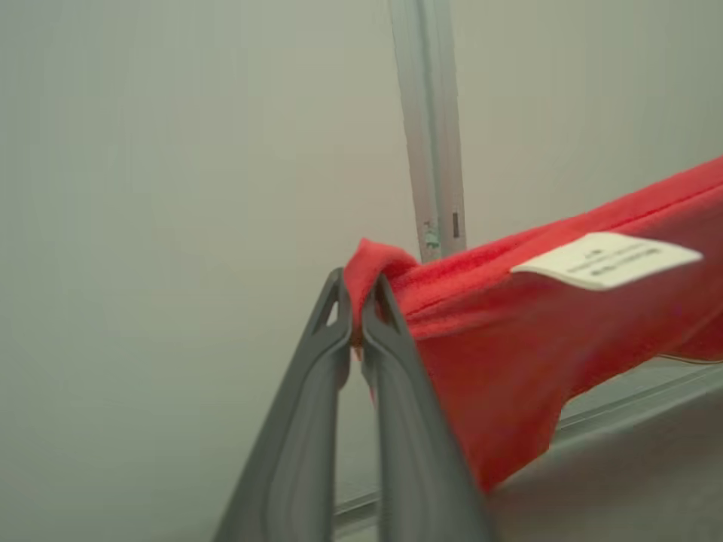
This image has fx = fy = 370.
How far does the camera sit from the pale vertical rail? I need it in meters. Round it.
0.44
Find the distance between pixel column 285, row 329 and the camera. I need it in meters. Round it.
0.46
